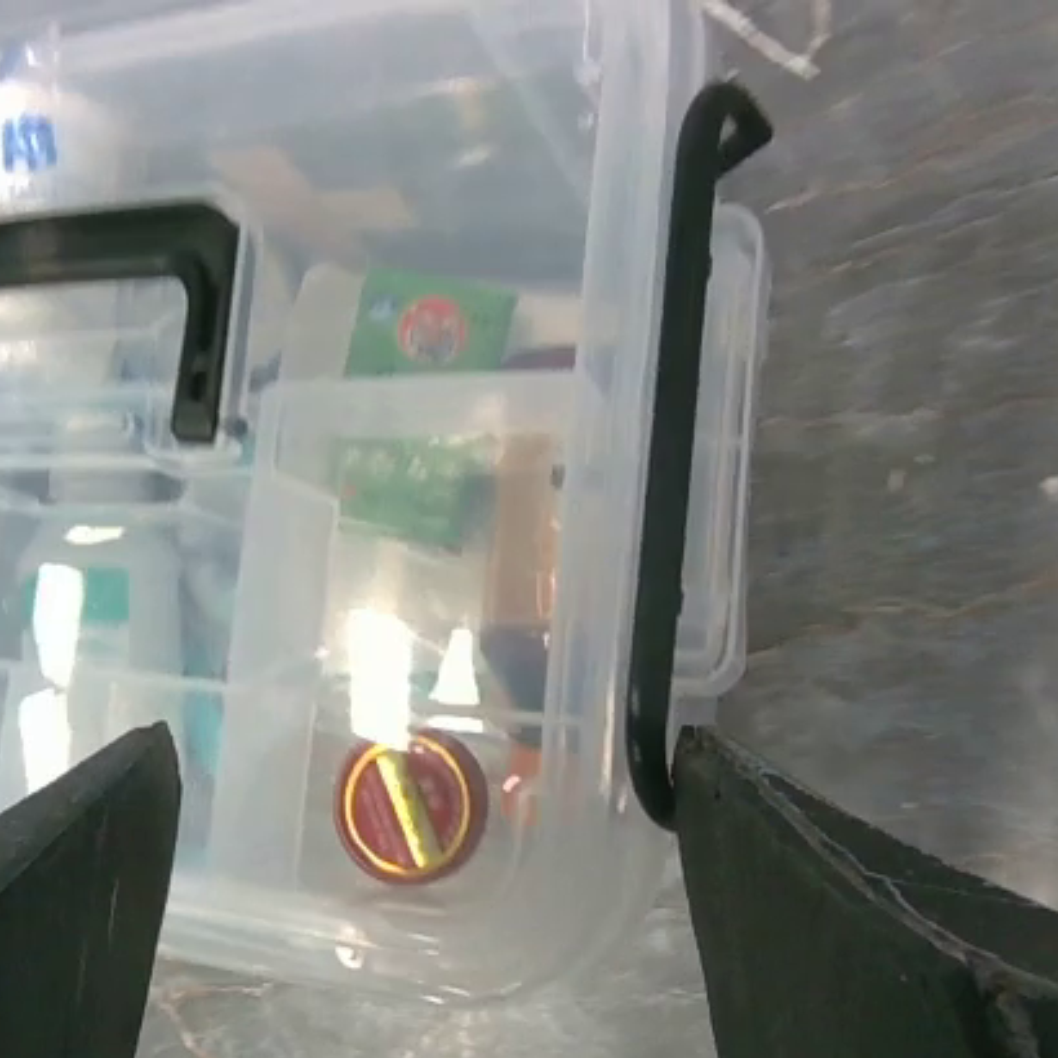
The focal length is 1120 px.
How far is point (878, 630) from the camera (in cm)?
25.9
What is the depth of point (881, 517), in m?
0.262
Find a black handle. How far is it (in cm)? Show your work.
Location: (723, 122)
Edges: (632, 778), (732, 83)
Size in the image = √((732 - 632)² + (778 - 83)²) = 702 px
True size ≈ 9.7 cm
Depth = focal length × true size / size in the image = 1120 × 9.7 / 702 = 15.5 cm
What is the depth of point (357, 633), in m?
0.168
